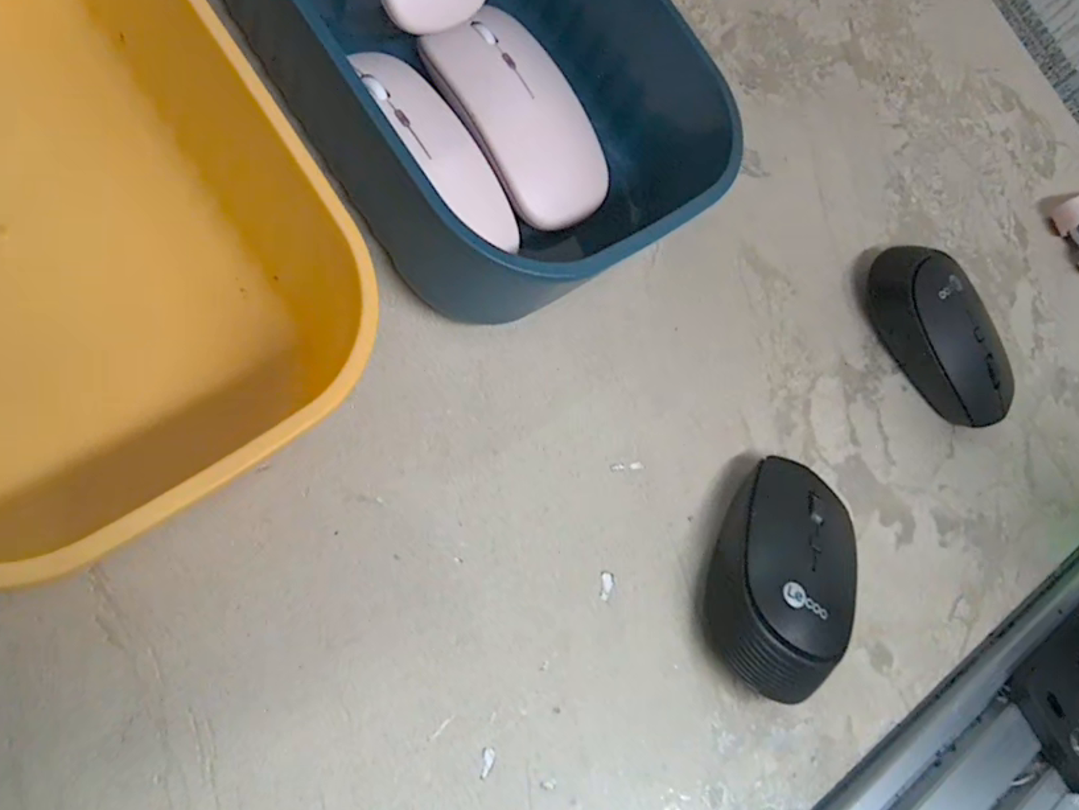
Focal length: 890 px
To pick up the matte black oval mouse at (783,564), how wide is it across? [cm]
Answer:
6.0 centimeters.
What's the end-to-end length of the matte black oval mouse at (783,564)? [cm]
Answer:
8.9 centimeters.
